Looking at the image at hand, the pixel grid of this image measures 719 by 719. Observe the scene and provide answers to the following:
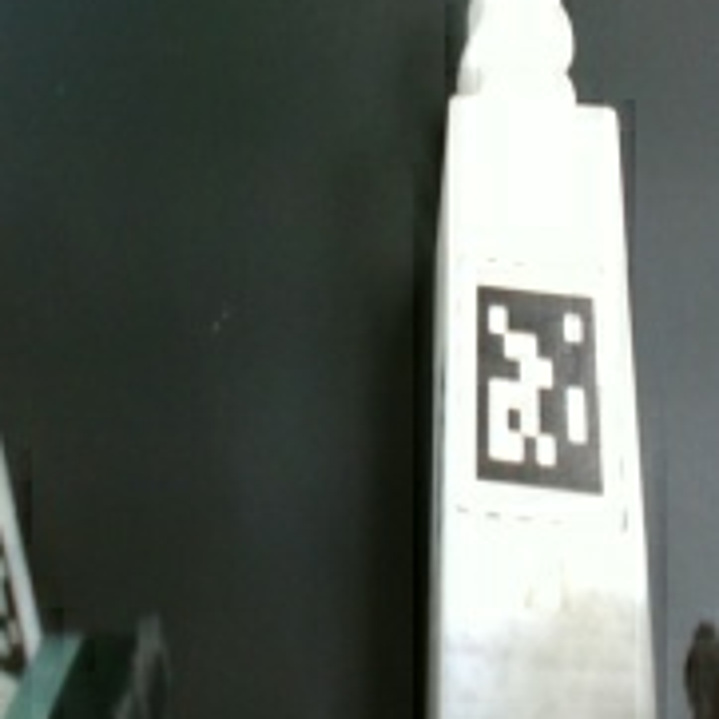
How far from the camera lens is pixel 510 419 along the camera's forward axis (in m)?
0.099

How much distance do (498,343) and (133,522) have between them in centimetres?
7.6

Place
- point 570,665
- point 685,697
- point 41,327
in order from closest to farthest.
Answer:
point 570,665
point 685,697
point 41,327

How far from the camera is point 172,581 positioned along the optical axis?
12.6cm

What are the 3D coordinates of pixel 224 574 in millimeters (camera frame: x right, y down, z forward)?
(-27, 24, 126)

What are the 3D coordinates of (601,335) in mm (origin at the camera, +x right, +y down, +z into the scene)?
(40, -2, 102)

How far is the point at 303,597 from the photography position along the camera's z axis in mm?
124

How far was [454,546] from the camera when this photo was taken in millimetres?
94

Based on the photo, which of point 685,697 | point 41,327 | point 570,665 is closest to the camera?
point 570,665

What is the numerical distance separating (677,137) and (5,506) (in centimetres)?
15.4

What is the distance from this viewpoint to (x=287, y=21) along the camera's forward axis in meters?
0.159

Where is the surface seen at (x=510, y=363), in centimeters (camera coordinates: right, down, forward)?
(2.5, 0.0, 10.1)

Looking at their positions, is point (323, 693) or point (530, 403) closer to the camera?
point (530, 403)

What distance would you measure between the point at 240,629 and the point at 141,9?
9.4 centimetres

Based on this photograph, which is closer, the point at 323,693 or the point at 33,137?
the point at 323,693

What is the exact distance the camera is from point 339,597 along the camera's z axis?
12.4cm

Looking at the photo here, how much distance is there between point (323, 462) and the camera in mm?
131

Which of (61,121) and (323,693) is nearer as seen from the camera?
(323,693)

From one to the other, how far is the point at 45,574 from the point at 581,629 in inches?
3.97

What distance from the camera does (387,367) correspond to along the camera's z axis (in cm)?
13.6

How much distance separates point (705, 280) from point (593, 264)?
5.0 centimetres

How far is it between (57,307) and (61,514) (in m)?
0.027

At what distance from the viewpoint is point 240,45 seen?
15.8 centimetres
